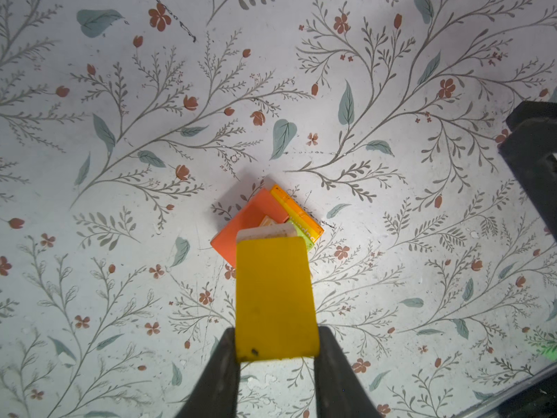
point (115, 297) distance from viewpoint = 21.6cm.
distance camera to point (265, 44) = 18.7cm.
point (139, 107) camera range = 18.9cm.
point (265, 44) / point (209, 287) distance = 20.4cm.
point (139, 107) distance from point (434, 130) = 25.5cm.
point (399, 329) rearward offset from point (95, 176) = 5.1cm.
